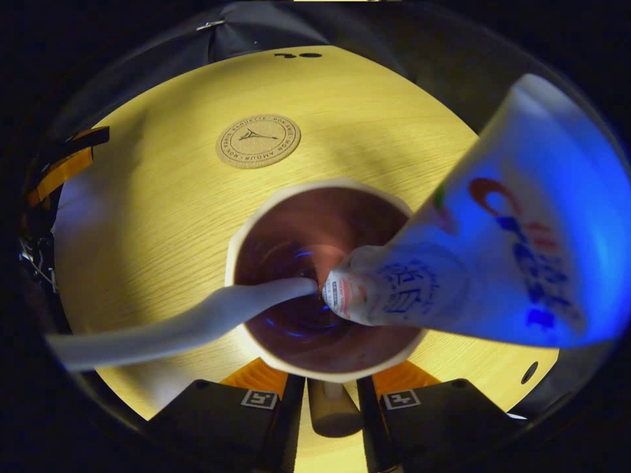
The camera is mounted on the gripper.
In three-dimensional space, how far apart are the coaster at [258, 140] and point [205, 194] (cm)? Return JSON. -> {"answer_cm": 8.6}
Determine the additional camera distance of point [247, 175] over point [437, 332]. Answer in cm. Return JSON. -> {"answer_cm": 4.1}
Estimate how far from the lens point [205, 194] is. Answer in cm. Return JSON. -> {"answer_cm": 17.6}
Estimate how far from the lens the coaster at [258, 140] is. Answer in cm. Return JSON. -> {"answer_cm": 20.0}
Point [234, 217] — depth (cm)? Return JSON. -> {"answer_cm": 17.0}
